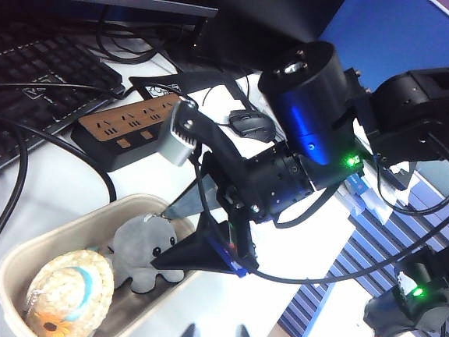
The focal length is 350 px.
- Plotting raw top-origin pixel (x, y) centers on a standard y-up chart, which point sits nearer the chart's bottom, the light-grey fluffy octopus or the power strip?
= the power strip
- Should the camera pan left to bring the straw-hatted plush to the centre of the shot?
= yes
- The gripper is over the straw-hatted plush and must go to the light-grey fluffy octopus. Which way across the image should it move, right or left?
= right
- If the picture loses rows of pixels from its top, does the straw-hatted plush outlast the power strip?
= yes
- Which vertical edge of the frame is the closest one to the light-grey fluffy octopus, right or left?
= left
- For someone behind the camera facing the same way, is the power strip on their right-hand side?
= no
